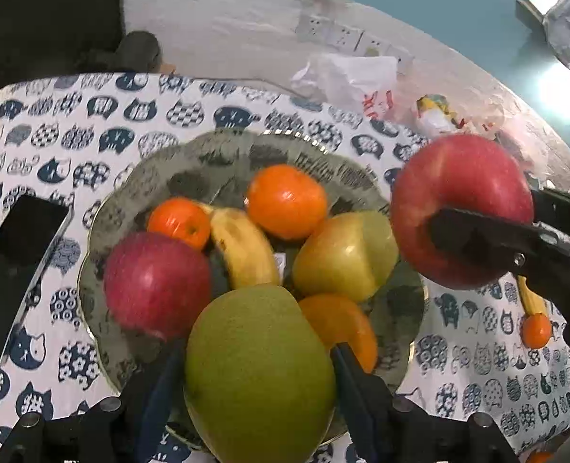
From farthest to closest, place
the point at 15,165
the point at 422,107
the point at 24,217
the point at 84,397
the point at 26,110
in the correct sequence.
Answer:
the point at 422,107 > the point at 26,110 > the point at 15,165 > the point at 24,217 > the point at 84,397

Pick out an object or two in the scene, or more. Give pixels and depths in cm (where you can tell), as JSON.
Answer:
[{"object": "red apple", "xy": [156, 283], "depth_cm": 15.0}, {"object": "banana", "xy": [244, 247], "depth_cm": 20.9}, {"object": "green apple", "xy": [345, 254], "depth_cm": 18.7}, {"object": "orange", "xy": [535, 331]}, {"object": "green mango", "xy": [259, 381], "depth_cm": 8.1}, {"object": "cat-print tablecloth", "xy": [32, 164], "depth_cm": 22.6}]

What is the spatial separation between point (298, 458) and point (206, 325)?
0.197 ft

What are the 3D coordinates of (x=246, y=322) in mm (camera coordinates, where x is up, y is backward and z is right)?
(-31, -95, -13)

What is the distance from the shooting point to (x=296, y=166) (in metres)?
0.26

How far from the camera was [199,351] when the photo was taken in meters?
0.09

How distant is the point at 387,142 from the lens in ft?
1.07

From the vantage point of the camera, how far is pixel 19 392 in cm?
12.4

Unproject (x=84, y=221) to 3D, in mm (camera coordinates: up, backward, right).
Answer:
(15, -222, -181)

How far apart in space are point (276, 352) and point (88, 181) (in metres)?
0.26

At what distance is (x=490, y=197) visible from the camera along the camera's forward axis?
0.09 m

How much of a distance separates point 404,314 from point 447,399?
0.09 meters

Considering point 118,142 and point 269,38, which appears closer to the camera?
point 118,142

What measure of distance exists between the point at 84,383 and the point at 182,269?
0.387ft

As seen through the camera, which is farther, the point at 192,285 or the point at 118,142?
the point at 118,142

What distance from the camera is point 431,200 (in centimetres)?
11.0

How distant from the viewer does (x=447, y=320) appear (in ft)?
0.78

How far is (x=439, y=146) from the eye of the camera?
110 mm
